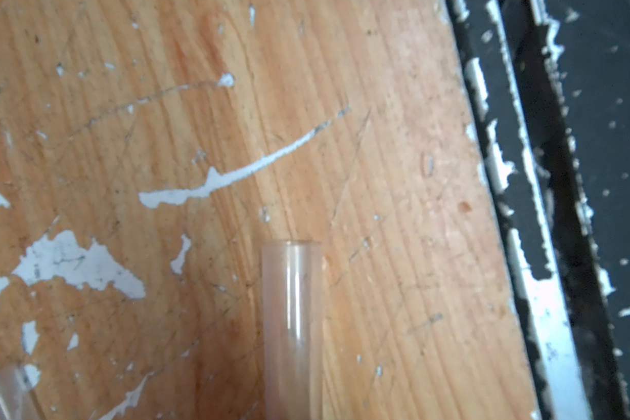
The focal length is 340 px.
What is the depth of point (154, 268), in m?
0.10
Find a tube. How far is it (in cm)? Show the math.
Pixel: (280, 326)
Edge pixels: (266, 408), (321, 407)
Apparent size = √((321 - 266)² + (408 - 407)²) = 55 px
Real size ≈ 1.5 cm
Distance from the camera = focal length · real size / apparent size = 340 · 1.5 / 55 = 9.3 cm
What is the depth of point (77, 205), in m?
0.10
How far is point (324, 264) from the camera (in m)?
0.09
